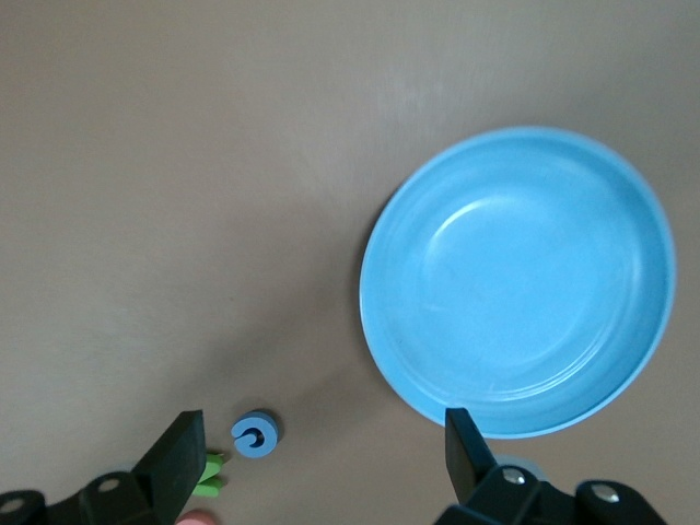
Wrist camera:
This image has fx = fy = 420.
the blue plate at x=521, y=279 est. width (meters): 0.20
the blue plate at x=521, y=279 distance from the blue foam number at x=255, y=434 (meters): 0.21
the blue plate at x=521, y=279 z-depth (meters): 0.28
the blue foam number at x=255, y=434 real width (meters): 0.03
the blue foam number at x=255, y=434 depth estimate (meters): 0.29
